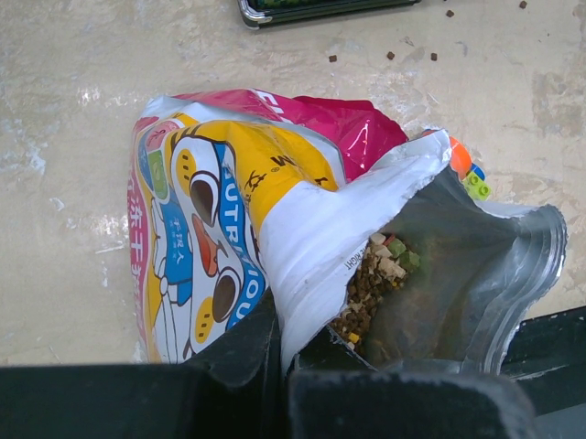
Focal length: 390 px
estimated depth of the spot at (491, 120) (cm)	46.1
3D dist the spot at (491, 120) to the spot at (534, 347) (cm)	27.8
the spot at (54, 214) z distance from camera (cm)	38.7
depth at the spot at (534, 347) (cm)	45.4
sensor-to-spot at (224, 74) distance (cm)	41.6
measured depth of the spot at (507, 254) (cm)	20.2
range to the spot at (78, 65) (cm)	39.5
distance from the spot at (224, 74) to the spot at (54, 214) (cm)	21.8
